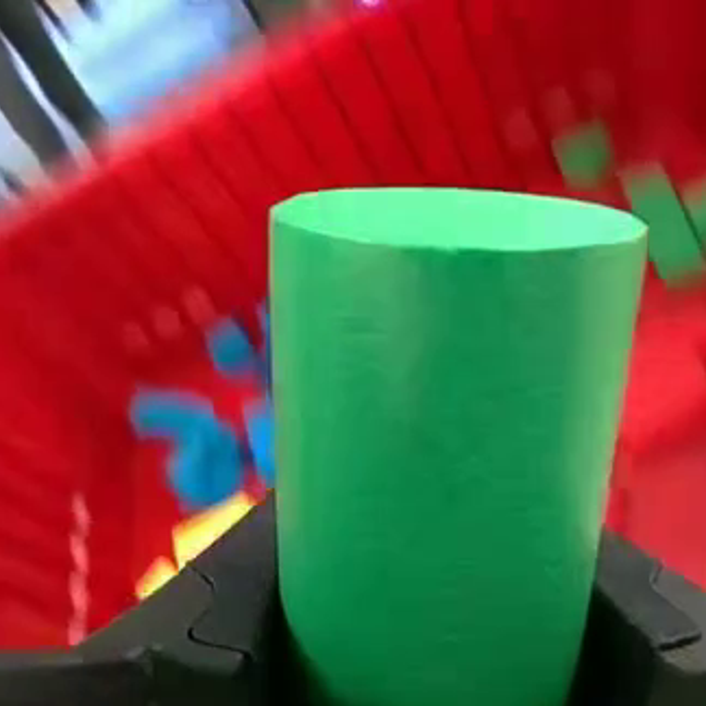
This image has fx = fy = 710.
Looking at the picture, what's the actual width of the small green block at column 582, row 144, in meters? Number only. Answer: 0.04
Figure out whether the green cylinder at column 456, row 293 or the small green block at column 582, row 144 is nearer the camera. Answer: green cylinder
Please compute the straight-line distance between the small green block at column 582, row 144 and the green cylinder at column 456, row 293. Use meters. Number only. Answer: 0.52
